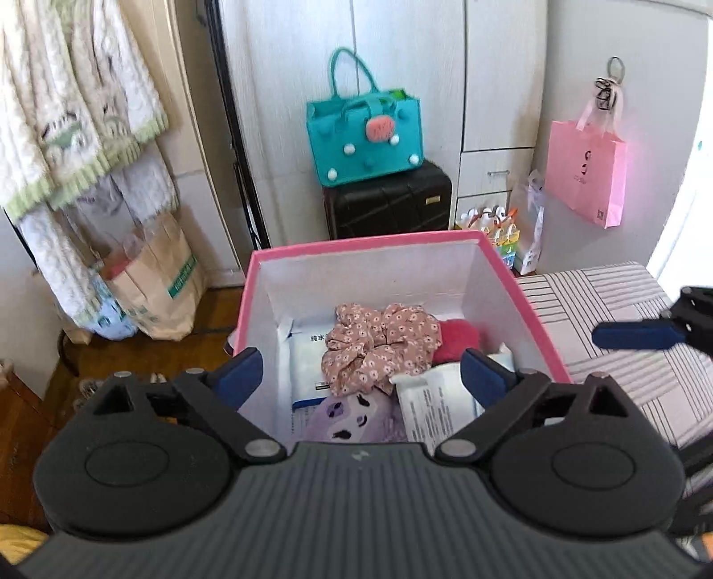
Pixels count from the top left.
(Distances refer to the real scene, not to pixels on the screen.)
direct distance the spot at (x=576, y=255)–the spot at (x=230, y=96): 123.9 centimeters
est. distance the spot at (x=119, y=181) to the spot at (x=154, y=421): 110.1 centimeters
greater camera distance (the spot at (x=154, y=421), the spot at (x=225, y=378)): The spot at (x=225, y=378)
